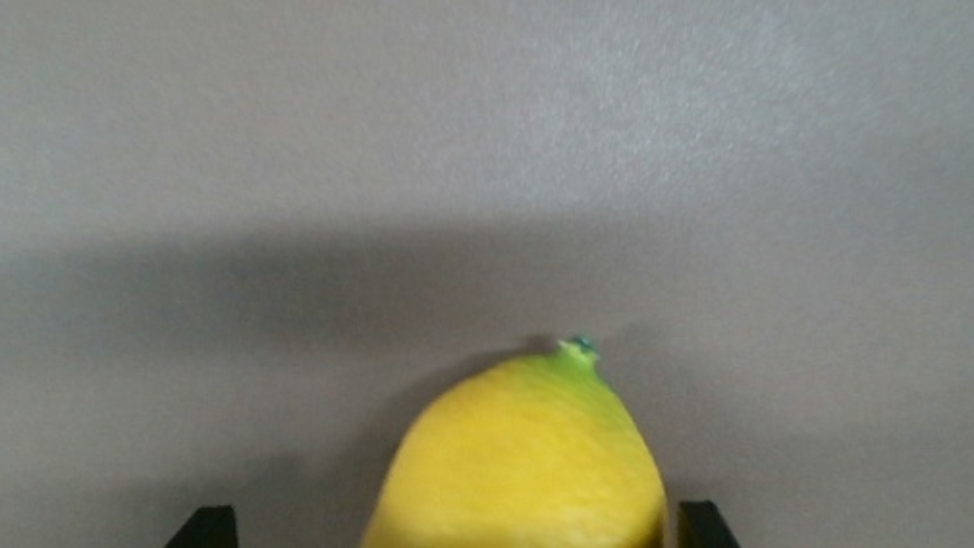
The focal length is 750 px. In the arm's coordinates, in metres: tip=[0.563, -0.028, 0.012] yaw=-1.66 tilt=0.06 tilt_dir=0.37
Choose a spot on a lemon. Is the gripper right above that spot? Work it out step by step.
Lemon: at (504, 531)
Going straight down, the gripper lands at: (458, 514)
Error right in the image: about 0.011 m
Error up in the image: about 0.010 m (measured in the arm's xy plane; from this camera angle, the point appears below the landing spot)
Image right, in the arm's axes = (cos(yaw), sin(yaw)) = (cos(-1.66), sin(-1.66)) = (-0.089, -0.996)
Image up, in the arm's axes = (-sin(yaw), cos(yaw)) = (0.996, -0.089)
Move = error right * image right + error up * image up = 0.011 * (-0.089, -0.996) + 0.010 * (0.996, -0.089) = (0.009, -0.012) m
New position = tip + move = (0.563, -0.028) + (0.009, -0.012) = (0.572, -0.040) m
Length of the move = sqrt(0.009^2 + (-0.012)^2) = 0.015 m
Lined up (within 0.02 m)? 0.015 < 0.02, so yes
